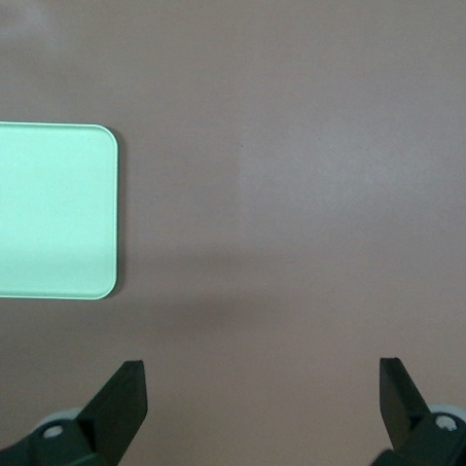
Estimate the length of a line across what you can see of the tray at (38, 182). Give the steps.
Actual size: about 26.7 cm
Edge pixels: (37, 123), (37, 297)
Size in the image = 297 - 123 = 174 px
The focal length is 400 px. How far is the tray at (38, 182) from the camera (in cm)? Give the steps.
Depth = focal length * actual size / size in the image = 400 * 26.7 / 174 = 61.4 cm
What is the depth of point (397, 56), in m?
0.604
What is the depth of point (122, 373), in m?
0.136
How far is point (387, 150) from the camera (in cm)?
61.1
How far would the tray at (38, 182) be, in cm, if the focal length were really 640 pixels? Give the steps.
Depth = focal length * actual size / size in the image = 640 * 26.7 / 174 = 98.2 cm
